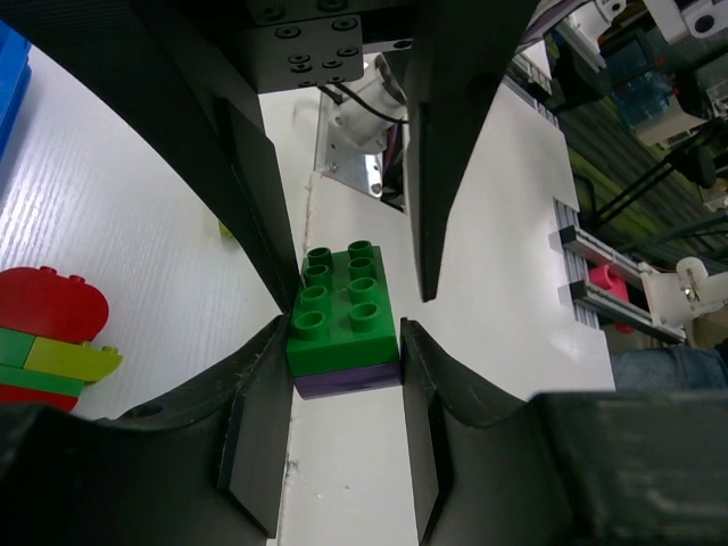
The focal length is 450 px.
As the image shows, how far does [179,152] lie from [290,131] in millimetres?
387

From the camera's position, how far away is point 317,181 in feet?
1.53

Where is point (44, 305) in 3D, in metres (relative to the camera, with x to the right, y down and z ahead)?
(-0.190, 0.019, 0.259)

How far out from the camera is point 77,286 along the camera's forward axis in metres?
0.27

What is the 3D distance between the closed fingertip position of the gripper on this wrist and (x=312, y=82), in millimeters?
85

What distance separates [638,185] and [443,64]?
10.614 feet

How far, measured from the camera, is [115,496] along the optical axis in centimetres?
4.7

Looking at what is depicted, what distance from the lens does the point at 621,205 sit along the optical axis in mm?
2924

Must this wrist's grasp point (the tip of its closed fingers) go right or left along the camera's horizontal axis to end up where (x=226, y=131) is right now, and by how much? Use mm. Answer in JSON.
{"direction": "left", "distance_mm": 27}

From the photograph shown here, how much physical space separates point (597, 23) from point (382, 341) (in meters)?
1.45

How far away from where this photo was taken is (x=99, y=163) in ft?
1.10

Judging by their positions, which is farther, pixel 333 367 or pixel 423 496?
pixel 333 367

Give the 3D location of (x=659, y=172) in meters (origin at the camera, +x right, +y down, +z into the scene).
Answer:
(1.852, -0.644, 2.812)

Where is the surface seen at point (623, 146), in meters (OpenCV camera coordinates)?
(2.274, -1.132, 3.932)

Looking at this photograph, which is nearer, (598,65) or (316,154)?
(316,154)

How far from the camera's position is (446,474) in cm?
6.0

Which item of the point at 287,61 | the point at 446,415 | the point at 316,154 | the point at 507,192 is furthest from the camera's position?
the point at 507,192

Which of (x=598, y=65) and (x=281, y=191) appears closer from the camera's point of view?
(x=281, y=191)

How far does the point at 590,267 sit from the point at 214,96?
2.841ft

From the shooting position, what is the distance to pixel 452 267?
1.844 feet

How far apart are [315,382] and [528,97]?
0.94m

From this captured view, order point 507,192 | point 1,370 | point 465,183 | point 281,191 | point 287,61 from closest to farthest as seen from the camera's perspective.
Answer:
point 287,61, point 281,191, point 1,370, point 465,183, point 507,192

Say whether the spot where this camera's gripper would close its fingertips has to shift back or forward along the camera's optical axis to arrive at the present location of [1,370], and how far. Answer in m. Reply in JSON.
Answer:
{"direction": "forward", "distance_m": 0.089}

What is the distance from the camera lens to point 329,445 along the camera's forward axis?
1.233ft

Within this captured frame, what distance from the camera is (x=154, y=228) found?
1.132 ft

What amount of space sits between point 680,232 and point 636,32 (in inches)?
53.09

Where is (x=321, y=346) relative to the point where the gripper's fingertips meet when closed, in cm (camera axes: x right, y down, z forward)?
(-0.6, 0.2, -2.5)
